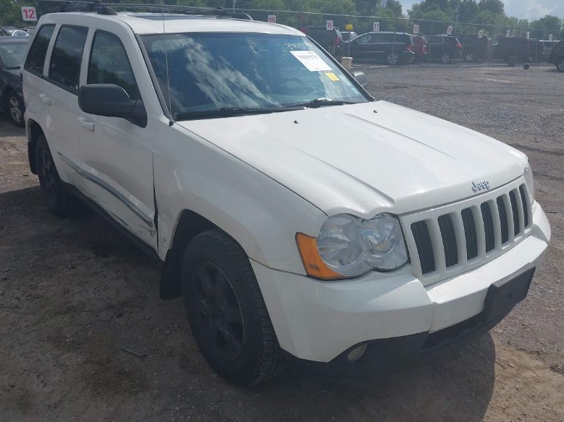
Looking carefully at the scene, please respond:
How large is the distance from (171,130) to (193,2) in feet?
60.2

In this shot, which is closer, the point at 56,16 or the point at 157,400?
the point at 157,400

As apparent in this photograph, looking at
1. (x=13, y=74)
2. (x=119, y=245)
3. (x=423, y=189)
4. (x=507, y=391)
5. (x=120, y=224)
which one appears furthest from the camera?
(x=13, y=74)

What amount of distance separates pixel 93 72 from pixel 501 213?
3.00 metres

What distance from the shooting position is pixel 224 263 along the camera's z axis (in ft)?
8.57

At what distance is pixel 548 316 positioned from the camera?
12.1 ft

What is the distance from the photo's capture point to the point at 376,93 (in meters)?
15.7

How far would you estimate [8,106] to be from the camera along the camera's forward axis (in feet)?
31.7

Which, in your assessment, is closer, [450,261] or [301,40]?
[450,261]

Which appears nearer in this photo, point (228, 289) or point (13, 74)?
point (228, 289)

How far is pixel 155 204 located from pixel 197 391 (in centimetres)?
112

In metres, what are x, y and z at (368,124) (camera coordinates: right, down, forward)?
(0.55, -0.54, 3.40)

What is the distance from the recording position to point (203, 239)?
277 centimetres

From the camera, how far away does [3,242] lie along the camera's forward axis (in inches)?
188

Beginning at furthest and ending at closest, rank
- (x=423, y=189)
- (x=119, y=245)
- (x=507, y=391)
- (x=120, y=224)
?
(x=119, y=245) > (x=120, y=224) > (x=507, y=391) > (x=423, y=189)

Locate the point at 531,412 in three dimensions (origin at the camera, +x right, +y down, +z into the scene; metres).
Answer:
(1.30, 1.05, 2.82)

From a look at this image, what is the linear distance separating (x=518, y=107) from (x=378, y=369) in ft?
41.8

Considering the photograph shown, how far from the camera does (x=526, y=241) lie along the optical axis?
299cm

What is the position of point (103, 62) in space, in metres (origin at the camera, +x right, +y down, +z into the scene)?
(-1.29, -1.08, 3.88)

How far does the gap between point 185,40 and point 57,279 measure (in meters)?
2.06

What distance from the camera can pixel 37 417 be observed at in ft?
8.83

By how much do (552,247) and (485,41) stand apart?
102ft

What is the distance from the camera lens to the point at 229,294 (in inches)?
108
